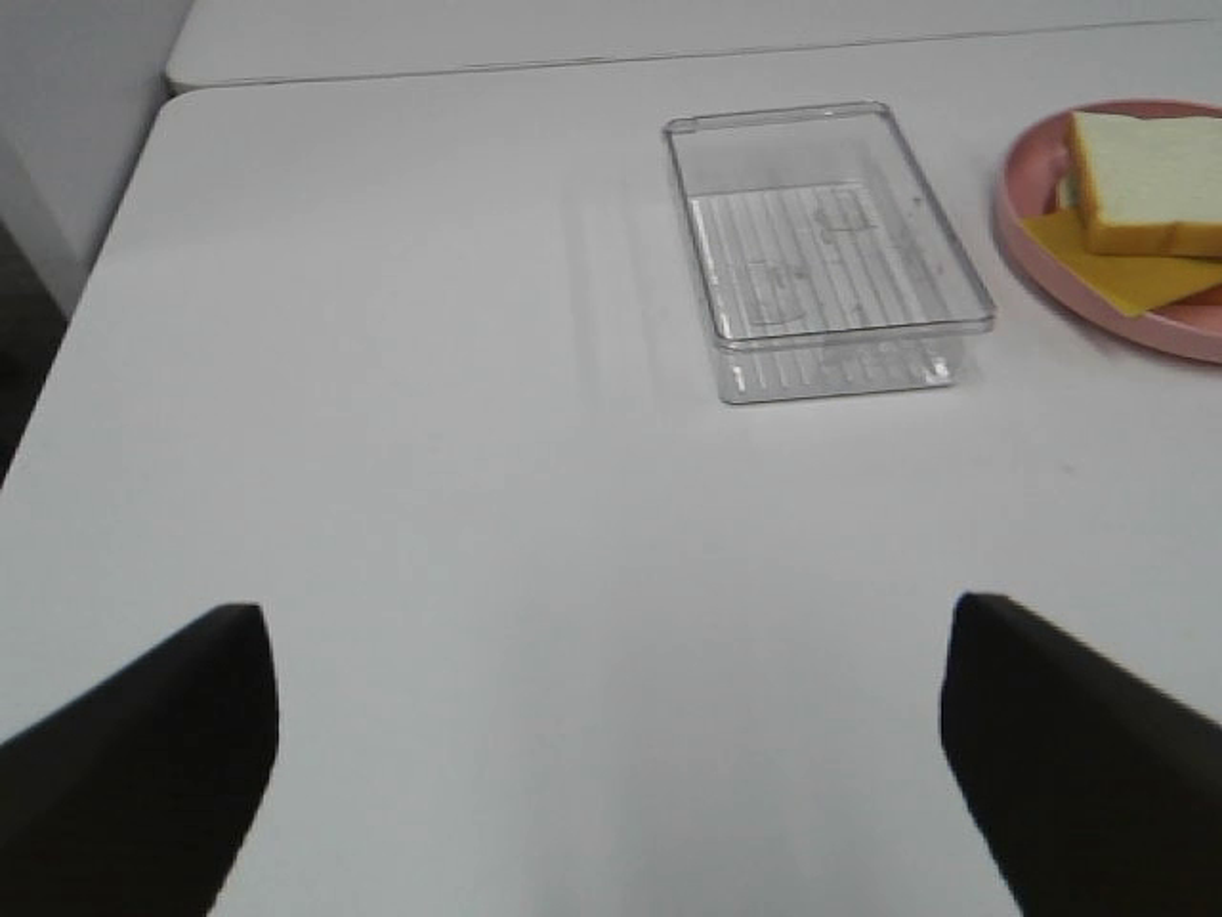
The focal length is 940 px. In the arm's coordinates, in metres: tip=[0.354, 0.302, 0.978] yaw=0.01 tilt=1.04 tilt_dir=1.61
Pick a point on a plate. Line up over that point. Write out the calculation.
Plate: at (1186, 329)
Where the gripper would land: below the picture
Error right in the picture ≈ 0.277 m
Error up in the picture ≈ 0.273 m
Picture right, in the arm's axes = (cos(yaw), sin(yaw)) = (cos(0.01), sin(0.01)) = (1.000, 0.010)
Picture up, in the arm's axes = (-sin(yaw), cos(yaw)) = (-0.010, 1.000)
Move = error right * picture right + error up * picture up = 0.277 * (1.000, 0.010) + 0.273 * (-0.010, 1.000) = (0.274, 0.276) m
Goal = tip + move = (0.354, 0.302) + (0.274, 0.276) = (0.628, 0.578) m
Length of the move = sqrt(0.274^2 + 0.276^2) = 0.389 m
Lined up to begin with (within 0.02 m)? 0.389 >= 0.02, so no
